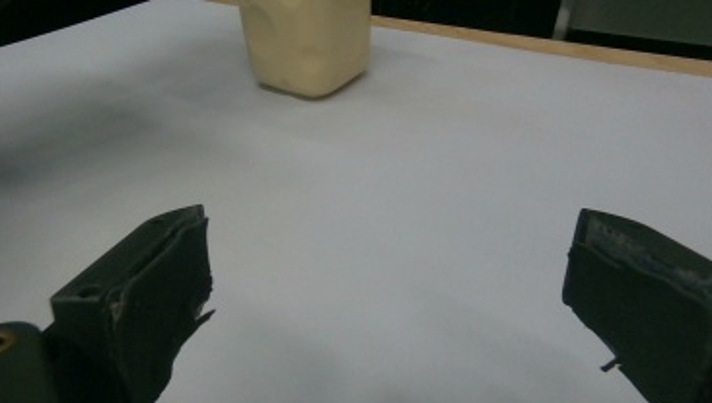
> What depth would a depth sensor at the camera report for point (x=574, y=166)? Tell me briefly.
25.5 cm or so.
> I'd like the distance from the camera to point (x=465, y=351). Tell me briefly.
Close to 16.5 cm.
> Next, the distance between point (x=444, y=275) and point (x=423, y=74). Tell me briefly.
About 22.5 cm apart.
> How far is point (x=574, y=166) to point (x=512, y=232)? Tell me briefly.
About 7.6 cm, straight-line.
> Taking point (x=314, y=351) as the reference, how far behind it is point (x=444, y=275) in depth? Answer in a sentence.
I'd say 2.7 cm.
> In this photo, does point (x=335, y=51) lie less than 60 cm from the point the shot was taken from?
yes
> In this picture, how far from the camera is point (x=512, y=232)? Answer in a sentence.
It's about 21.4 cm away.
> What's the distance from my viewpoint to point (x=423, y=74)? Tell me briefly.
Around 36.7 cm.
